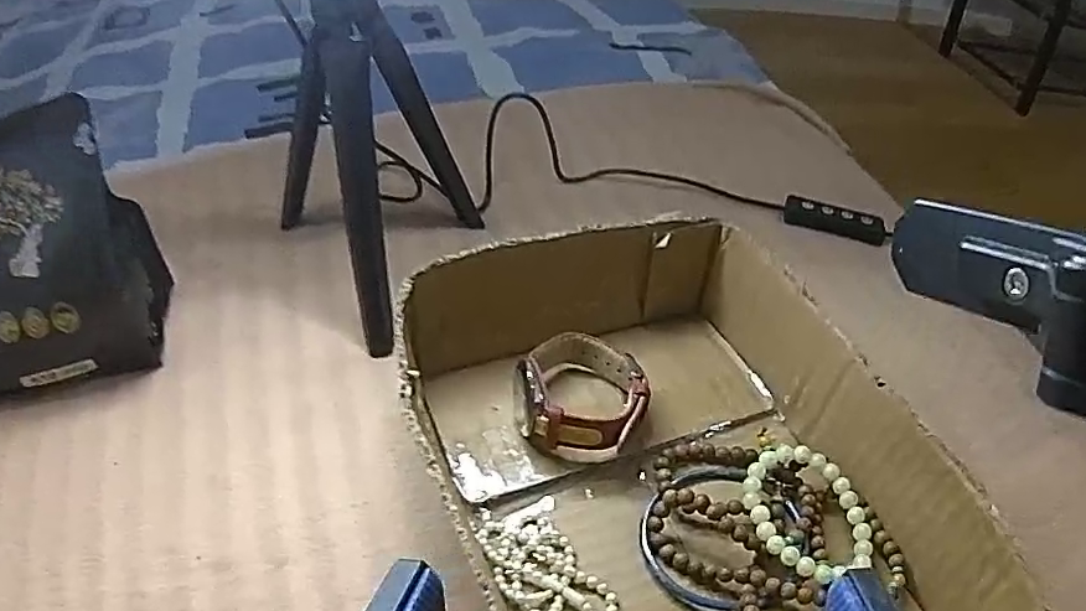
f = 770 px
If you had to point to where the shallow cardboard box at (x=739, y=355) is, would you point right or left of centre?
(A) right (B) left
A
Would a person facing the camera need to reach to their right to get the shallow cardboard box at (x=739, y=355)?
(A) no (B) yes
A
